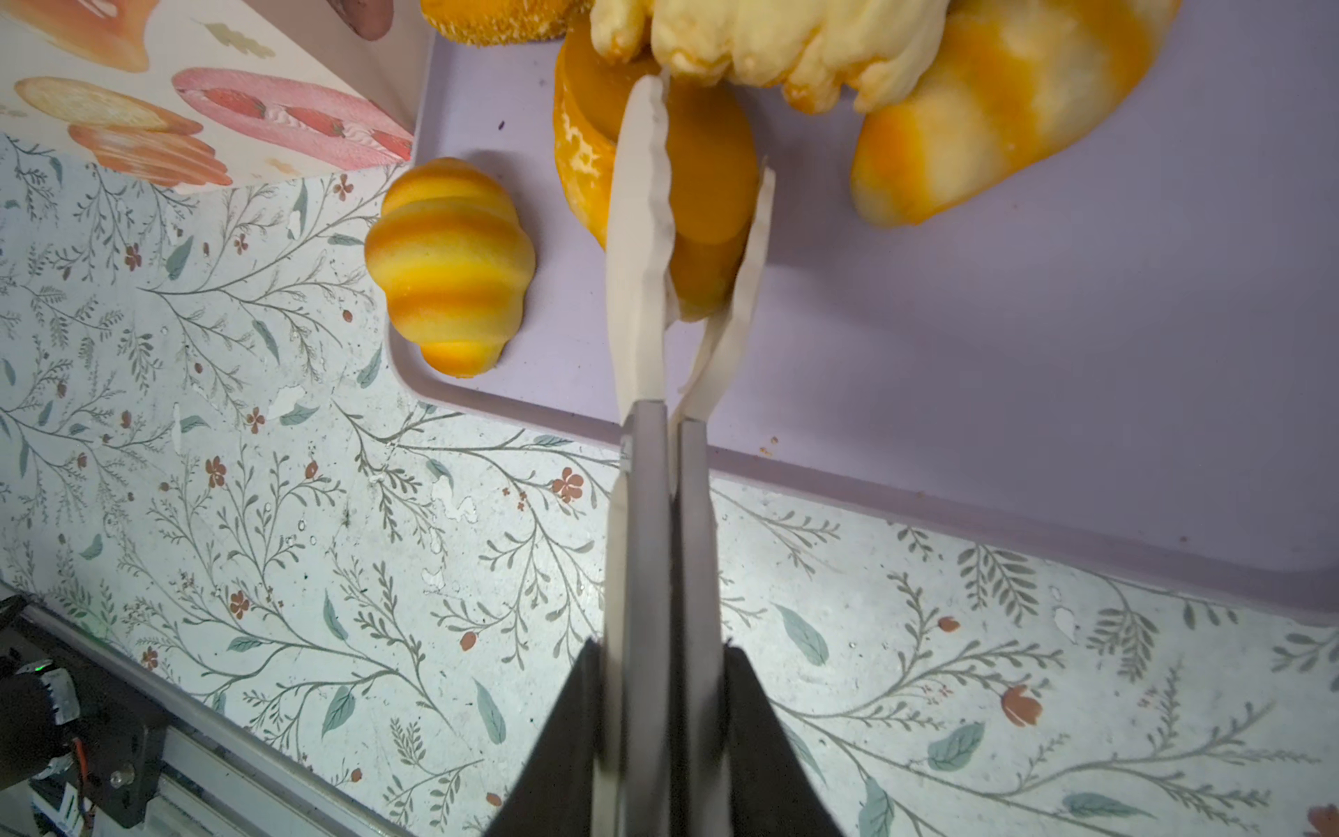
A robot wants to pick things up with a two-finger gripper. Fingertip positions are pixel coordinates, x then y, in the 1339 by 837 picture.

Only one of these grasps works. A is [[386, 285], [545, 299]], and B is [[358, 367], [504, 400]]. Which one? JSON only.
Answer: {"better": "A", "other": "slips"}

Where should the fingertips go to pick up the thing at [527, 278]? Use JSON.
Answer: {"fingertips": [[409, 361], [522, 199]]}

